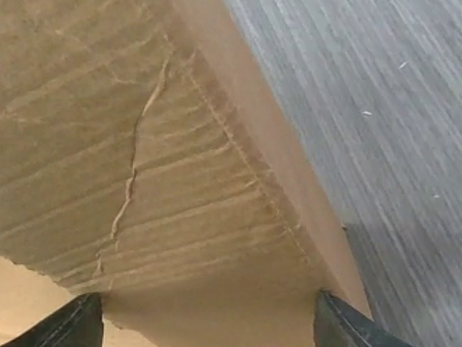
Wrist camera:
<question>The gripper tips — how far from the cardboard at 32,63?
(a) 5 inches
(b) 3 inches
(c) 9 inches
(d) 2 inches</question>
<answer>b</answer>
